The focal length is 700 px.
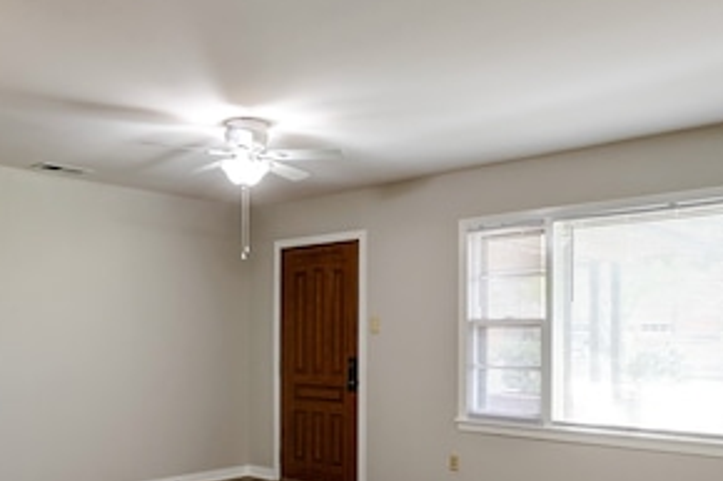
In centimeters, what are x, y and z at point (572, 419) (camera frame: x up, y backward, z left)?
(-124, -468, -143)

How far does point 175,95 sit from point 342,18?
1.21 m

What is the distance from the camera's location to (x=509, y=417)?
4.93 metres

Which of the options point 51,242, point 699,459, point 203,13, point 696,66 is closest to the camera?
point 203,13

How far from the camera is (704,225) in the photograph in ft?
14.0

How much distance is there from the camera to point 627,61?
3.25 m

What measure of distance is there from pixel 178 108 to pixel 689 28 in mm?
2449

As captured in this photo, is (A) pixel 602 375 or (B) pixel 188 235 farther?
(B) pixel 188 235

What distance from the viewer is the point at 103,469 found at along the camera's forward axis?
5429 mm

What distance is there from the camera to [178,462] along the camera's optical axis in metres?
5.95

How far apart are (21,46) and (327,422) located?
13.1 feet

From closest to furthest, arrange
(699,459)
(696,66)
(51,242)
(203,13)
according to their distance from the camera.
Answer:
1. (203,13)
2. (696,66)
3. (699,459)
4. (51,242)

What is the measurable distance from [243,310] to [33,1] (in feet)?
14.4

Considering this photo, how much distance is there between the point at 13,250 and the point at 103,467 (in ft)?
6.06

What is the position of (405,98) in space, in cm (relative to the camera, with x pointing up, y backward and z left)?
(70, -371, -22)

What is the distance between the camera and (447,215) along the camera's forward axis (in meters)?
5.43

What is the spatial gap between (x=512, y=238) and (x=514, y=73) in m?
1.94

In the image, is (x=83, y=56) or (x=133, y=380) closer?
(x=83, y=56)

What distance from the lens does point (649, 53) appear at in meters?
3.17

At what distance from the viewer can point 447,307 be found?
5.33 meters

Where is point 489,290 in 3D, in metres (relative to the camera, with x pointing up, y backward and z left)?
(-0.39, -5.20, -0.94)

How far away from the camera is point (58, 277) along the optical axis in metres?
5.39

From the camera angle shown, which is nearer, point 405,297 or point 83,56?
point 83,56
